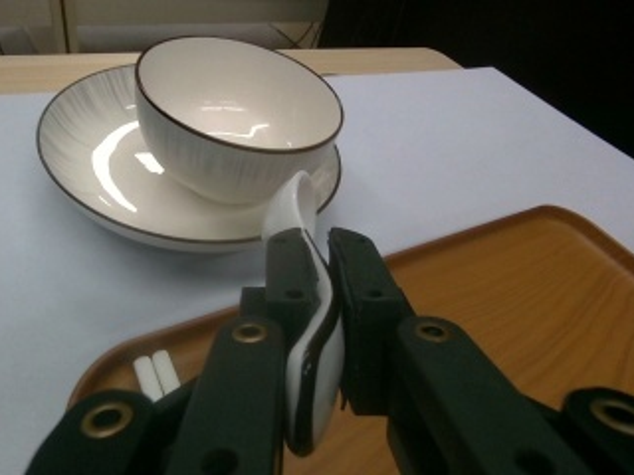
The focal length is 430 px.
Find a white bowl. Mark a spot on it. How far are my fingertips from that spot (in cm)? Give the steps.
Where the fingertips would meet: at (312, 266), depth ≈ 11.4 cm
White bowl: at (238, 109), depth ≈ 28.1 cm
Ahead = object depth - fingertip depth = 28.1 - 11.4 = 16.7 cm
Right of the fingertips ≈ -3.4 cm
Down from the fingertips ≈ -9.1 cm
Total distance = sqrt(ahead^2 + right^2 + down^2) = sqrt(16.7^2 + (-3.4)^2 + (-9.1)^2) = 19.3 cm
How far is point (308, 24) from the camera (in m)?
1.941
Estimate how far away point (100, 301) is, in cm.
20.5
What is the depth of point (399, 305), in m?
0.078
